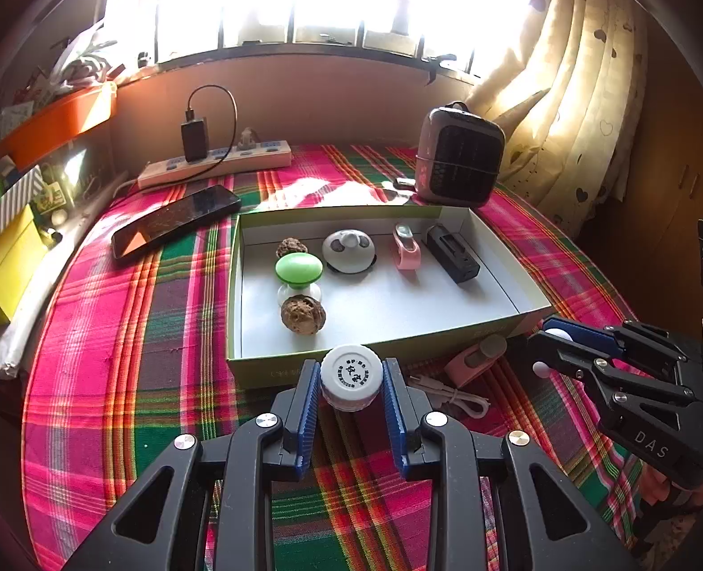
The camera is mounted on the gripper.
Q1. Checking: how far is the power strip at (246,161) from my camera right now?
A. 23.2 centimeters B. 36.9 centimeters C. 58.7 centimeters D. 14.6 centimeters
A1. B.

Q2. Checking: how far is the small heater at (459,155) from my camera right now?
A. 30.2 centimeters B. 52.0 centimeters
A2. A.

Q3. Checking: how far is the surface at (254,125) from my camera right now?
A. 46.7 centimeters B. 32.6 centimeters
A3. A.

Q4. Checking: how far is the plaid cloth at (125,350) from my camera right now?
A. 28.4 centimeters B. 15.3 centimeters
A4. B.

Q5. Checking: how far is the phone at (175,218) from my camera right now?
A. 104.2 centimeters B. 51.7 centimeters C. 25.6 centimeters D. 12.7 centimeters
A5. C.

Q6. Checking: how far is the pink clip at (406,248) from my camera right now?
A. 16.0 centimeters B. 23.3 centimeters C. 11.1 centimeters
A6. B.

